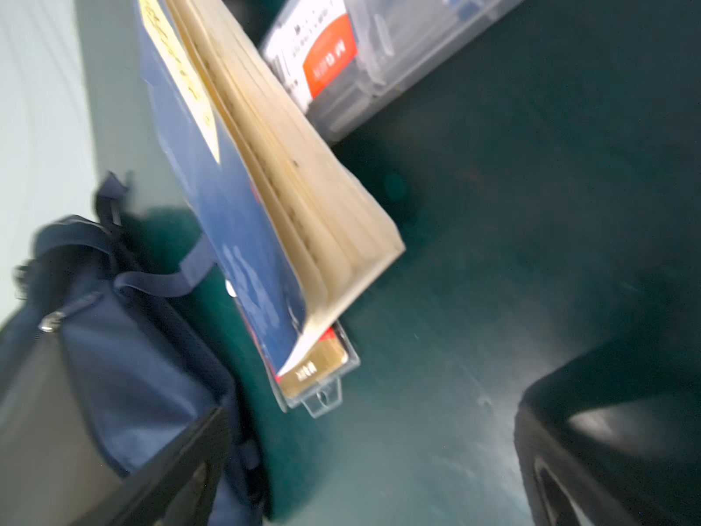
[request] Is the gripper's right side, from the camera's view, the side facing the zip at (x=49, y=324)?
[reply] no
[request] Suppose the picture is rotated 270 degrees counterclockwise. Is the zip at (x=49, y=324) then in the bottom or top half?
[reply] top
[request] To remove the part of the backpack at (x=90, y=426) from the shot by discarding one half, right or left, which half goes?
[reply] left
